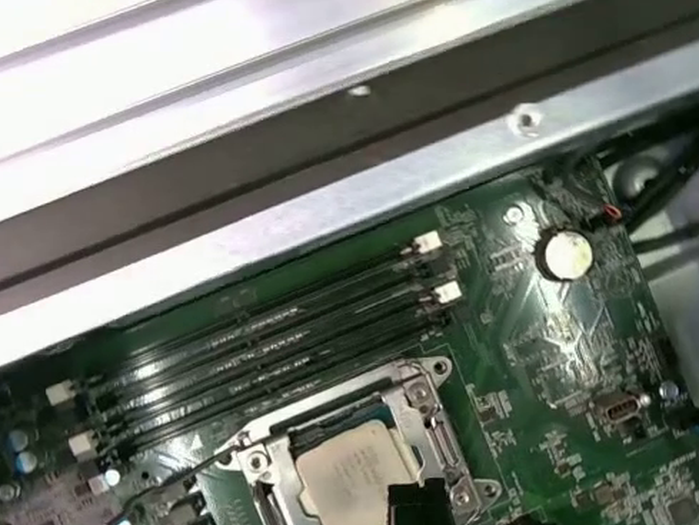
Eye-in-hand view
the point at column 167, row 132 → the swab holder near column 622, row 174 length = not found
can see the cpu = yes
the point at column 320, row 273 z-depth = 230 mm
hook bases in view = no
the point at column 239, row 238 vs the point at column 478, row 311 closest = the point at column 239, row 238
